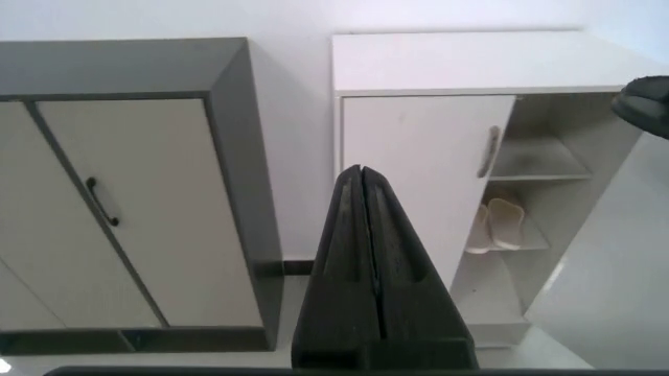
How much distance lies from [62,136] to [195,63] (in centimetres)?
22.6

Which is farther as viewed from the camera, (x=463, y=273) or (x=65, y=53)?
(x=463, y=273)

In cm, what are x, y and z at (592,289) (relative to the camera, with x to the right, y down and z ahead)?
(53.0, 19.9, 71.8)

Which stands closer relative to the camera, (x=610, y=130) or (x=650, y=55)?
(x=610, y=130)

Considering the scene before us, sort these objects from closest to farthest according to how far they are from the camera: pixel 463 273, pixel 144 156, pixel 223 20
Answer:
pixel 144 156 < pixel 223 20 < pixel 463 273

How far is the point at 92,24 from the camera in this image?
67.2 cm

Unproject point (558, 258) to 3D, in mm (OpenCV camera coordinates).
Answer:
(477, 139, 741)

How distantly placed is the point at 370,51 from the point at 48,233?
0.682m

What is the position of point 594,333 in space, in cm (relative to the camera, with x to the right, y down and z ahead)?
(56.7, 30.6, 76.2)

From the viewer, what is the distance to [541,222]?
0.813 m

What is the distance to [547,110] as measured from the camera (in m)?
0.791

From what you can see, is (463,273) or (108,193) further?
(463,273)

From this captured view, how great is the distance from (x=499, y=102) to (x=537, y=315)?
618mm

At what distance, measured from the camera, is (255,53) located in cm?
71.0

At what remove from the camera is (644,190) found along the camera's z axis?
575 millimetres

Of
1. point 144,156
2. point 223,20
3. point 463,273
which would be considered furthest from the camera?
point 463,273

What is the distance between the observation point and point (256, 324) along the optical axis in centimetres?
86.8

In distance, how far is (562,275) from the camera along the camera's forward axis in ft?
2.460

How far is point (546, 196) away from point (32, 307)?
122.4 cm

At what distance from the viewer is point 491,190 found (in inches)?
35.68

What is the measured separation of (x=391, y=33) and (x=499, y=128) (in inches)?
12.14

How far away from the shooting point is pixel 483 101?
0.490m

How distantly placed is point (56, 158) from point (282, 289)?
2.357 feet
